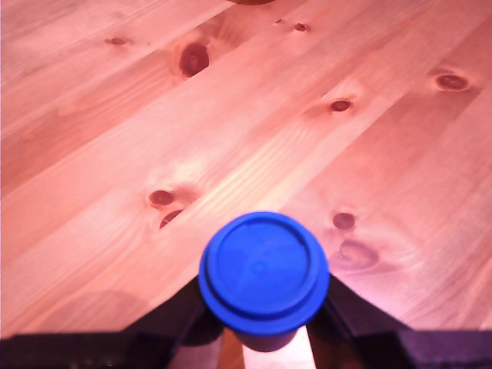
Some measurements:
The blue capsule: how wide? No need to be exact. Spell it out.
Three centimetres.
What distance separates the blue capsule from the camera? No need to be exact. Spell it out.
Eight centimetres.
